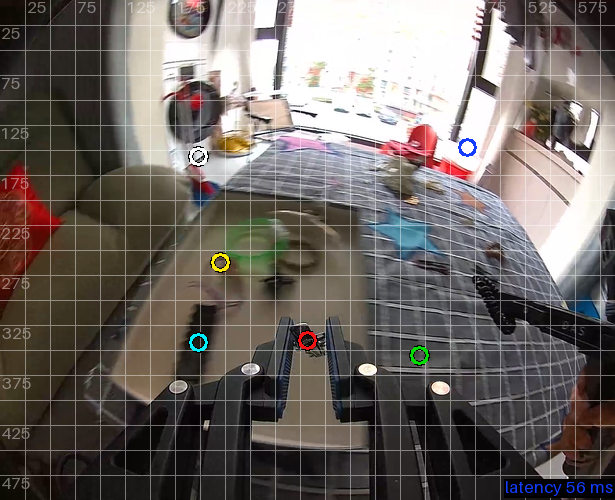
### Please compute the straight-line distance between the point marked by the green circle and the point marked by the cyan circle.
22 cm

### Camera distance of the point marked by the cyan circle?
19 cm

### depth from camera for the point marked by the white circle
169 cm

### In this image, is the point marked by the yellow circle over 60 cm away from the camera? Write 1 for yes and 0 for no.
0

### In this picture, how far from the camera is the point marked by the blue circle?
173 cm

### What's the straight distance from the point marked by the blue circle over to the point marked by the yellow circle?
247 cm

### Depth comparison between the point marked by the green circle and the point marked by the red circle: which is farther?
the point marked by the green circle

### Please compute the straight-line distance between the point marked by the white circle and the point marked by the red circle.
205 cm

